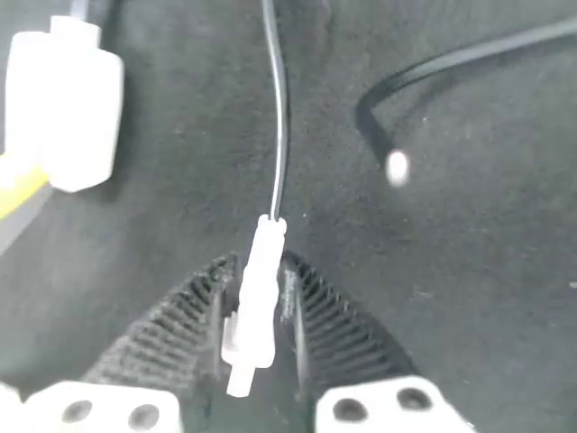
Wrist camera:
Q1. What's the straight distance from the white two-prong plug seen at (251, 316) over to the spot at (394, 245)? Measure in centimeters. Return JSON.
A1. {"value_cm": 6.6}

Q2. closer one? the white two-prong plug seen at (251, 316) / the spot at (416, 358)
Return JSON.
A2. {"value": "white two-prong plug seen at (251, 316)"}

Q3. Does the spot at (395, 304) or the spot at (330, 309) sit farther from the camera? Return JSON.
A3. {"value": "spot at (395, 304)"}

Q4. Tell me the distance from the viewpoint to the spot at (56, 257). Measure in centimeters. Return JSON.
A4. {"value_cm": 17.3}

Q5. In three-dimensional space, how far apart are the spot at (248, 88) and the spot at (330, 309)? Measure in centimeters. Return JSON.
A5. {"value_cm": 8.4}

